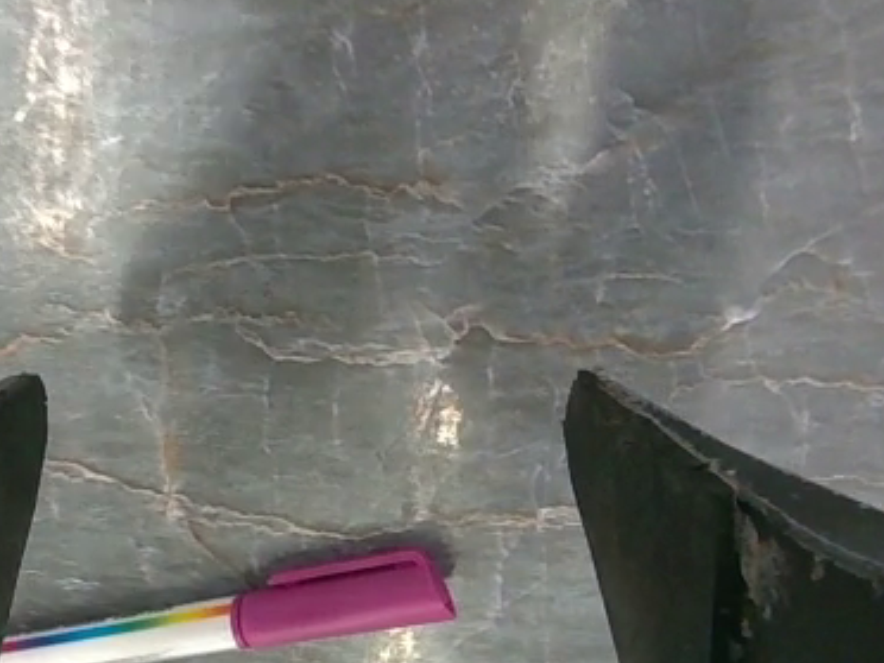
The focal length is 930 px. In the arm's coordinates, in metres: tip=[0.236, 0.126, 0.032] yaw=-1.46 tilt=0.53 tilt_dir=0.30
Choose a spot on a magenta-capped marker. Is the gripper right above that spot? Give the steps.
Magenta-capped marker: pixel (376, 592)
Going straight down, the gripper lands at: (316, 343)
Error right in the picture ≈ 0.011 m
Error up in the picture ≈ -0.051 m
Picture right, in the arm's axes = (cos(yaw), sin(yaw)) = (cos(-1.46), sin(-1.46)) = (0.111, -0.994)
Picture up, in the arm's axes = (-sin(yaw), cos(yaw)) = (0.994, 0.111)
Move = error right × picture right + error up × picture up = 0.011 × (0.111, -0.994) + (-0.051) × (0.994, 0.111) = (-0.049, -0.017) m
New position = tip + move = (0.236, 0.126) + (-0.049, -0.017) = (0.187, 0.109) m
Distance to move = √((-0.049)² + (-0.017)²) = 0.052 m
Lined up (within 0.02 m)? 0.052 ≥ 0.02, so no
